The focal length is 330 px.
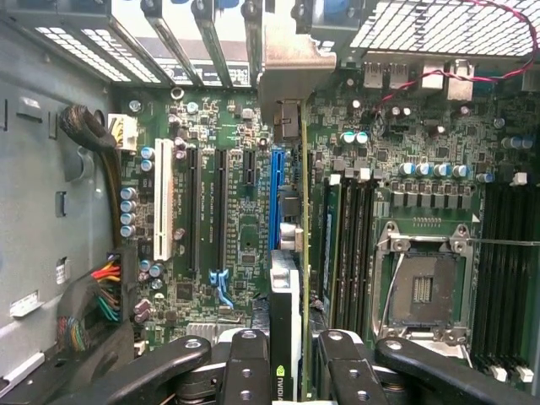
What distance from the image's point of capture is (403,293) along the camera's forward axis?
0.25m

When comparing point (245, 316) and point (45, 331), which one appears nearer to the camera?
point (45, 331)

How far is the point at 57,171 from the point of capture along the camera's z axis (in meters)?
0.18

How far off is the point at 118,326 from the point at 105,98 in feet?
0.52

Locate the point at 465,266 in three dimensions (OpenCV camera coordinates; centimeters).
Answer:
(15.2, 4.6, 25.5)

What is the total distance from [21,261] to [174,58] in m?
0.13

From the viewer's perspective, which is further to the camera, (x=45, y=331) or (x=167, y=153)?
(x=167, y=153)

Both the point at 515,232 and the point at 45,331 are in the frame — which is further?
the point at 515,232

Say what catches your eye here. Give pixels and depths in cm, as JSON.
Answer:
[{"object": "slot covers", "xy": [169, 33], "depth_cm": 15.0}, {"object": "motherboard", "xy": [229, 227], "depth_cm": 24.9}, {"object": "gpu", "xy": [285, 295], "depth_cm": 12.2}]

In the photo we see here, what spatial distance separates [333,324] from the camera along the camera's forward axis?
252mm

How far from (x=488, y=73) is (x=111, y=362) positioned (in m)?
0.32

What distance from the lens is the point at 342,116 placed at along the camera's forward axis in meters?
0.24

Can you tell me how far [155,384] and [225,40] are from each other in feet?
0.47

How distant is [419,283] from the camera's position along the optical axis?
10.01 inches

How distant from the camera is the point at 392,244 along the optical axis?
24.8 cm

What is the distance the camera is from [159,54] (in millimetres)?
179

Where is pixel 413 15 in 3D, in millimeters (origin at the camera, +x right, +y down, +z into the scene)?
(71, -94, 162)

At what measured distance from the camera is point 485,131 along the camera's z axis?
0.25m
